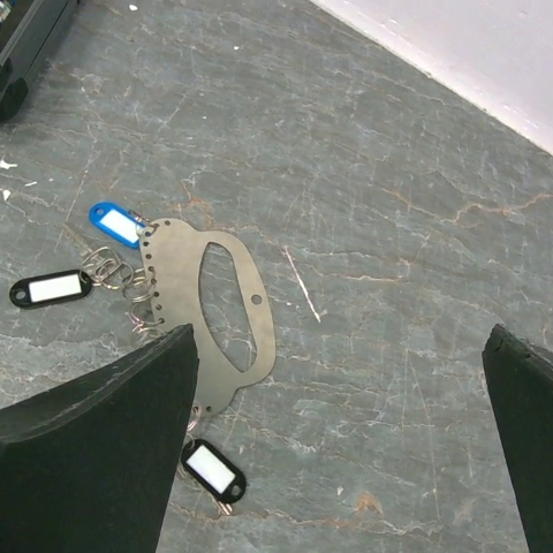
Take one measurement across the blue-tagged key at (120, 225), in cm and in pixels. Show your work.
Actual size: about 4.1 cm
Edges: (93, 207), (138, 237)
Apparent size = sqrt((138 - 93)^2 + (237 - 207)^2) = 54 px
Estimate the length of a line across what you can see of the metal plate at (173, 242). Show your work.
Actual size: about 13.7 cm
Edges: (176, 219), (242, 386)
Apparent size = sqrt((242 - 176)^2 + (386 - 219)^2) = 180 px
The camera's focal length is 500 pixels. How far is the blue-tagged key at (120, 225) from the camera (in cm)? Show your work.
Depth = focal length * actual size / apparent size = 500 * 4.1 / 54 = 38.0 cm
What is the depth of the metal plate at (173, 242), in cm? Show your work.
Depth = focal length * actual size / apparent size = 500 * 13.7 / 180 = 38.1 cm
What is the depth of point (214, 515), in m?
0.31
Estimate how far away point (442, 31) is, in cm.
54.0
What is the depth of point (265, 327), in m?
0.37
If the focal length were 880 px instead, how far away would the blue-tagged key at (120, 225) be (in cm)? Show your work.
Depth = focal length * actual size / apparent size = 880 * 4.1 / 54 = 66.8 cm
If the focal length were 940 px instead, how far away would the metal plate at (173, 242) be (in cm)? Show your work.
Depth = focal length * actual size / apparent size = 940 * 13.7 / 180 = 71.5 cm
